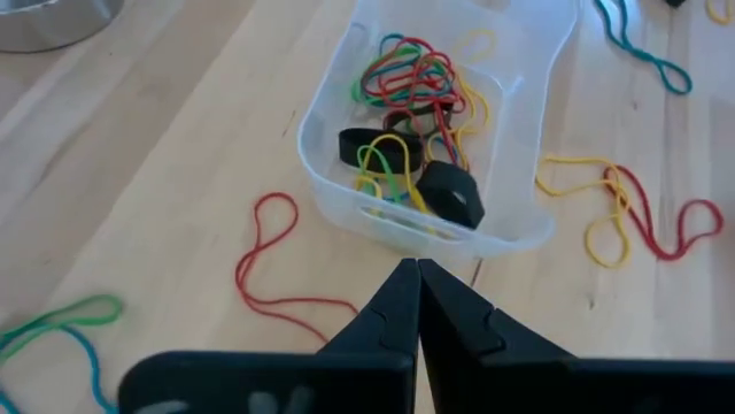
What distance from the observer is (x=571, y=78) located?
1.136 ft

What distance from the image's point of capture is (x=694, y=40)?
15.56 inches

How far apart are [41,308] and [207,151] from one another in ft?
0.434

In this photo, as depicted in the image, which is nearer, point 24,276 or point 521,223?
point 24,276

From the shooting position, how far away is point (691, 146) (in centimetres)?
34.2

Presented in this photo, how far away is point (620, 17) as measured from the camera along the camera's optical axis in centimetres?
38.8

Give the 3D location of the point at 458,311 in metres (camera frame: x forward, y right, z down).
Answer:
(0.073, 0.017, 0.019)

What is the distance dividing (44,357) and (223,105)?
188 millimetres

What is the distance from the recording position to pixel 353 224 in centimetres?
25.3

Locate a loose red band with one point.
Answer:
(242, 271)

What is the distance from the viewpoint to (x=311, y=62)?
30.2 centimetres

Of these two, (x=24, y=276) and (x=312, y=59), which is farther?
(x=312, y=59)

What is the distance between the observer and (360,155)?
0.253 meters

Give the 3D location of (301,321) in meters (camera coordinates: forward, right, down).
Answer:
(0.232, -0.043, 0.069)

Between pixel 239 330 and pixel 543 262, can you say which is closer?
pixel 239 330

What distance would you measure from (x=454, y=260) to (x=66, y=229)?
252 millimetres

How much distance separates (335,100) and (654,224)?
0.279 meters

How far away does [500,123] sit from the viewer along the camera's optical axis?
0.313 metres
